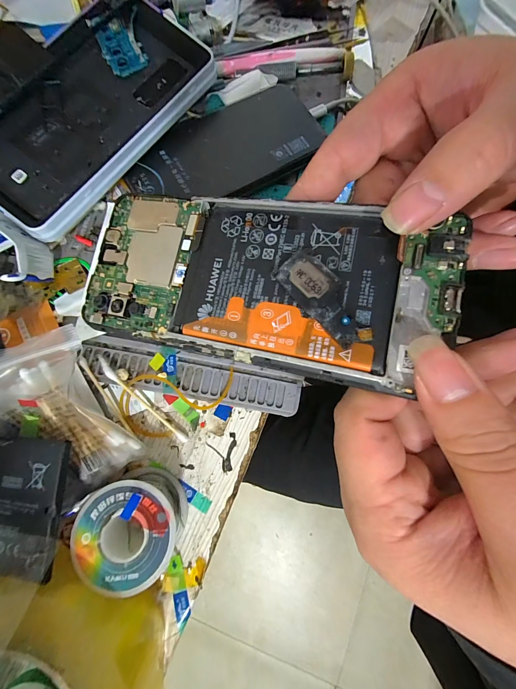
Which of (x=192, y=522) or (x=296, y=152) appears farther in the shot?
(x=296, y=152)

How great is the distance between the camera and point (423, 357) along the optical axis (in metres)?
0.089

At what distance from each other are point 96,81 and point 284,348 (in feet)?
0.822

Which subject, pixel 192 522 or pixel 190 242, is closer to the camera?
pixel 190 242

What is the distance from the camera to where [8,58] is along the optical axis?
7.06 inches

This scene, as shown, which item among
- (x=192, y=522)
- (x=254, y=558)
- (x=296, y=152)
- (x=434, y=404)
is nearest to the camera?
(x=434, y=404)

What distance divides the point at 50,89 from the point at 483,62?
258mm

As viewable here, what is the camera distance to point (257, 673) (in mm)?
795

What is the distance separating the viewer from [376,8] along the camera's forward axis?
26.1 centimetres

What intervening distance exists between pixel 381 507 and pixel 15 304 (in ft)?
0.811

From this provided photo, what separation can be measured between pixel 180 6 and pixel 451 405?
34.8cm

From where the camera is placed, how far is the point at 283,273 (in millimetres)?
106

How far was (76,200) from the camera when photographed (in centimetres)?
17.9

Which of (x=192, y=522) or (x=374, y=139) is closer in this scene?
(x=374, y=139)

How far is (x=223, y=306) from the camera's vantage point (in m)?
0.115

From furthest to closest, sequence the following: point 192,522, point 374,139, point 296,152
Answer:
point 296,152 → point 192,522 → point 374,139

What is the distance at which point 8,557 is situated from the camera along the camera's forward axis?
0.459 feet

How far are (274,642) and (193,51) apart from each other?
48.71 inches

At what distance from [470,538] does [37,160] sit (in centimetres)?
30.6

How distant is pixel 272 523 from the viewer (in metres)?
0.854

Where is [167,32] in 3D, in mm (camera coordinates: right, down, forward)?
(-68, -236, 193)

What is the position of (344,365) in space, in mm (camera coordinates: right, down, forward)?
(32, 7, 101)

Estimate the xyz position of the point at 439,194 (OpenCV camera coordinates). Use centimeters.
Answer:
(6.2, -5.2, 9.0)
